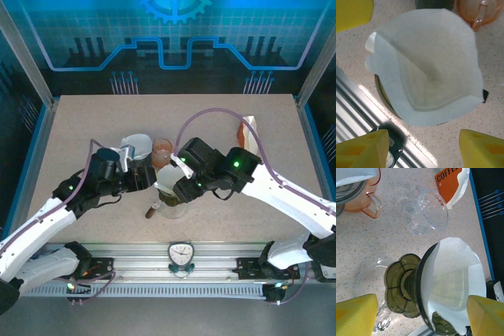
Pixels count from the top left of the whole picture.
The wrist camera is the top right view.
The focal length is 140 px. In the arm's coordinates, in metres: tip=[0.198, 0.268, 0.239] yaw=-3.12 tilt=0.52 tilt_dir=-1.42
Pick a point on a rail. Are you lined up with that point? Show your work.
Rail: at (351, 101)
Spot straight below the gripper: (426, 124)
Offset right in the picture ≈ -0.195 m
Offset up in the picture ≈ 0.008 m
Picture right, in the arm's axes = (cos(yaw), sin(yaw)) = (cos(-3.12), sin(-3.12)) = (-1.000, -0.022)
Picture up, in the arm's axes = (-sin(yaw), cos(yaw)) = (0.022, -1.000)
Move = offset right · picture right + offset up · picture up = -0.195 · (-1.000, -0.022) + 0.008 · (0.022, -1.000) = (0.195, -0.004) m
Goal = tip + move = (0.198, 0.268) + (0.195, -0.004) = (0.393, 0.264) m
Length of the move = √(0.195² + (-0.004)²) = 0.195 m
Lined up (within 0.02 m)? 0.195 ≥ 0.02, so no
